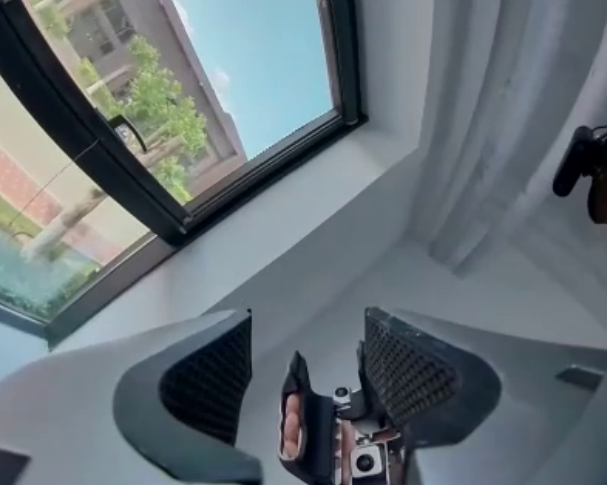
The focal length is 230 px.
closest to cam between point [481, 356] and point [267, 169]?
Point [481, 356].
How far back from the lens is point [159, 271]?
71.6 cm.
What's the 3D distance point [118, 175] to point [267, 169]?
43.9 cm.
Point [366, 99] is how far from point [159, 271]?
91.1 cm.
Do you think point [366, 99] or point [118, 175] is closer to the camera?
Point [118, 175].
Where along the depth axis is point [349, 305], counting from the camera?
156.8 cm.
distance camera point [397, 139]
73.3 cm.
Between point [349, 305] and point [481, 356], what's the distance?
157.7 cm.
